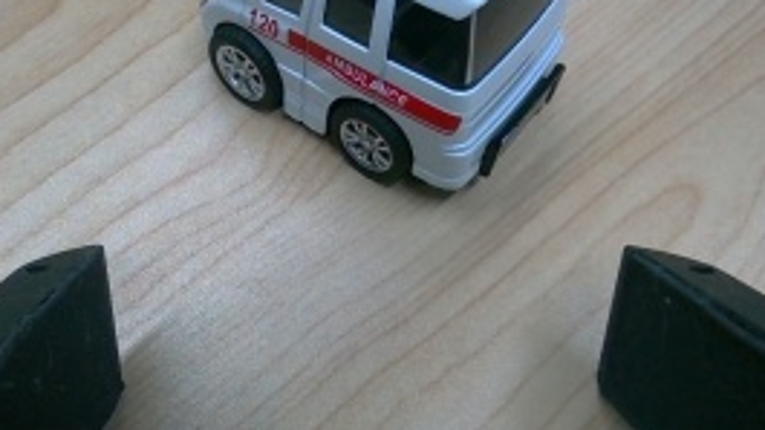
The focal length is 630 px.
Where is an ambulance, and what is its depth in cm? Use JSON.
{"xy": [385, 50], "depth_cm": 9.7}
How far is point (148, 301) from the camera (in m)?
0.109
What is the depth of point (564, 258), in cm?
11.3
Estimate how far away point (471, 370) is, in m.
0.105
